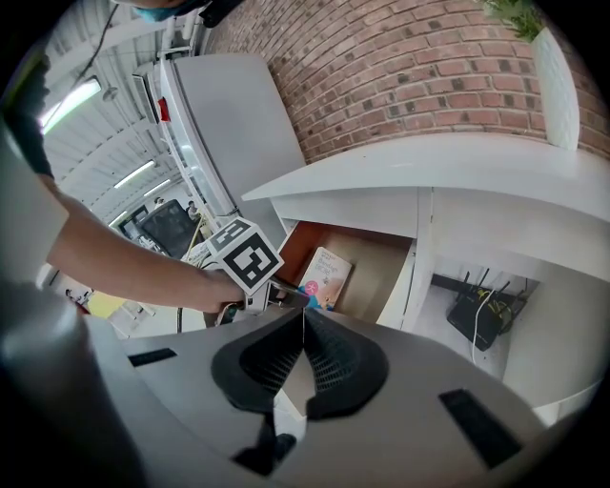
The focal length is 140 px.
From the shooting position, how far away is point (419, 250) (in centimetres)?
14.1

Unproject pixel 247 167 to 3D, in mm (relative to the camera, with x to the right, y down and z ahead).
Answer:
(-266, -337, 599)

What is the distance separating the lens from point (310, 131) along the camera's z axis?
2.151 ft

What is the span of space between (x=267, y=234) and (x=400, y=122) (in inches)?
30.22

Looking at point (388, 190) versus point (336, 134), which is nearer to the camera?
point (388, 190)

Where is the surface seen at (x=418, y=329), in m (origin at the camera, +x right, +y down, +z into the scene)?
(0.427, 0.335, 0.406)

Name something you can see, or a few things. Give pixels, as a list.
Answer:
- brick wall (430, 76)
- black router (480, 320)

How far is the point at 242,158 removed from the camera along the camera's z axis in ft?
1.886

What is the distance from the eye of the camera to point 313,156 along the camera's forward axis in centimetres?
75.6

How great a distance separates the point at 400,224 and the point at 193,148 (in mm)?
711

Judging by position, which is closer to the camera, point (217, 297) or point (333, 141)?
point (217, 297)

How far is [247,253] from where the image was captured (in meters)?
0.164

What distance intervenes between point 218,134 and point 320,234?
599 mm

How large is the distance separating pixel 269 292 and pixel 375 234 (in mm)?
248

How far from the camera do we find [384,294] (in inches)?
9.44

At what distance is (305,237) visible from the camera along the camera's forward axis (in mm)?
403

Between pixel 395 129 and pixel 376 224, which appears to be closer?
pixel 376 224

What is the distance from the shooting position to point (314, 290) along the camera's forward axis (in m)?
0.288
